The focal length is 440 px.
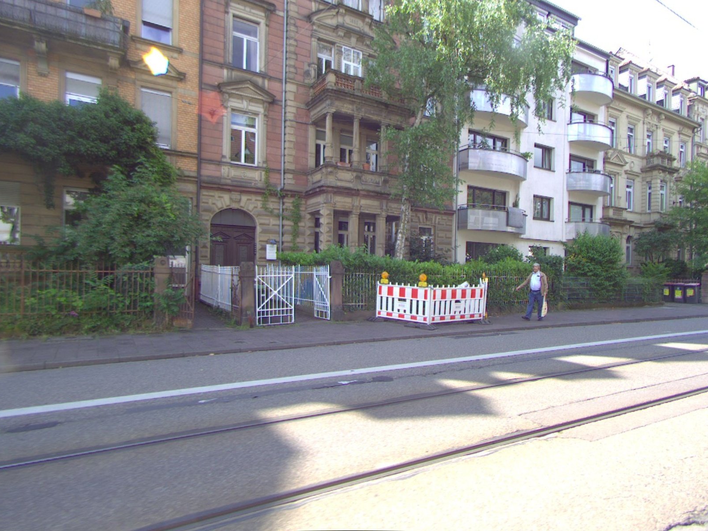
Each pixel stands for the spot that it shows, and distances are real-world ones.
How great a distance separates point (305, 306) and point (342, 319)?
2.26 meters

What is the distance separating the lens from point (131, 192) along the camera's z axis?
11768 millimetres

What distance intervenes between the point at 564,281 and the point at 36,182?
19.6 m

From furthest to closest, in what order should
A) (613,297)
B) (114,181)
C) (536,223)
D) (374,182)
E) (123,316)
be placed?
1. (536,223)
2. (613,297)
3. (374,182)
4. (114,181)
5. (123,316)

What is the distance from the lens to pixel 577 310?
52.5ft

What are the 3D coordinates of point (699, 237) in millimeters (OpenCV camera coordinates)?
(21243, -1624, 26851)

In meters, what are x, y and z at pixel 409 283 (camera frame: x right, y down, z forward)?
(1.72, 0.55, 13.62)

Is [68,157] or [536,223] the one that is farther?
[536,223]

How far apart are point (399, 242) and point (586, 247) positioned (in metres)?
8.83

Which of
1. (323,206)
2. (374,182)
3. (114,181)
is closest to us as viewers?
(114,181)

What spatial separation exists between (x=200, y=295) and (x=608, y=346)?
12535 millimetres

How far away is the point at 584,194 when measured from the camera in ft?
92.8

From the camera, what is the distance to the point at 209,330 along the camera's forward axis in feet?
31.1

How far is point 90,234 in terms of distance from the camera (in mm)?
11174

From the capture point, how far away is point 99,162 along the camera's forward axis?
1388cm

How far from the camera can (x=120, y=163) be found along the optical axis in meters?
13.5

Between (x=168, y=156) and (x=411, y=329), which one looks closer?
(x=411, y=329)

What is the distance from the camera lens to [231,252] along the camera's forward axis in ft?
55.6

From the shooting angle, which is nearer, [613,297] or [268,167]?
[268,167]

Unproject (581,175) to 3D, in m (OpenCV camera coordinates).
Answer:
(13.71, -5.22, 26.32)

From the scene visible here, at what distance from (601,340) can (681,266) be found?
25944 millimetres

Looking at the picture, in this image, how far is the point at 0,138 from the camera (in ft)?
38.3

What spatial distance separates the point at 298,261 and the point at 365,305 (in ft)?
10.3
